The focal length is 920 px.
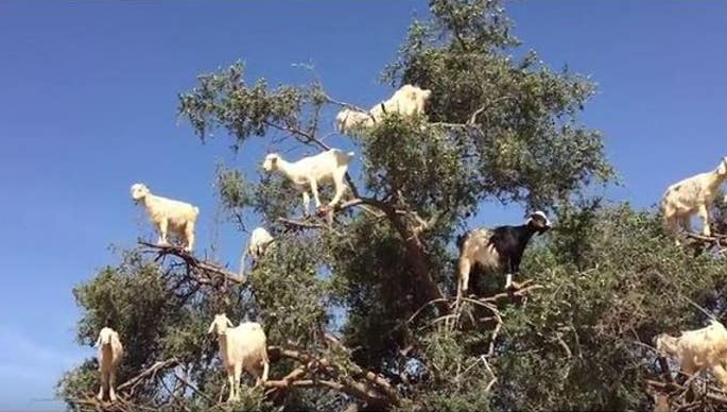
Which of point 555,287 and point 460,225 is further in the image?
point 460,225

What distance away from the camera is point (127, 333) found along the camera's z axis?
754 centimetres

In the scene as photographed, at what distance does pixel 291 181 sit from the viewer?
7145mm

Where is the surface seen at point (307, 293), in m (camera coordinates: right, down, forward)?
(-0.41, 0.63, 6.67)

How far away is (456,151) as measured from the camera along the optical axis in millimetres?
6929

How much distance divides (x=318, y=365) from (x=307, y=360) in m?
0.10

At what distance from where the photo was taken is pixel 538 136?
7541 mm

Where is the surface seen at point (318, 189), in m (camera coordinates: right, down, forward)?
(-0.35, -0.13, 7.17)

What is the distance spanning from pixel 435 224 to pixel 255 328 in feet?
5.92

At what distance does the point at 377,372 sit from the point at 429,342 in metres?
0.90

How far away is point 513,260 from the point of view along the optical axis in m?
6.87

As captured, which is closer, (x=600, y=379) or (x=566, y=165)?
(x=600, y=379)

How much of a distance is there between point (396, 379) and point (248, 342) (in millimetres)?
1465

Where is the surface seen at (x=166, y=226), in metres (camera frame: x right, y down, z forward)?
(-1.48, 0.15, 6.90)

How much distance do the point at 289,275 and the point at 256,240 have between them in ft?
1.96

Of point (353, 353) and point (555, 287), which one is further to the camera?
point (353, 353)

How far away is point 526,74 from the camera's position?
750 centimetres

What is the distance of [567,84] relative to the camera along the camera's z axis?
749 centimetres

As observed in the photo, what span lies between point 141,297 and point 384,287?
6.50ft

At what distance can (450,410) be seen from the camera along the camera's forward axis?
604 cm

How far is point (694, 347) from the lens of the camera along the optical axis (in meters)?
6.11
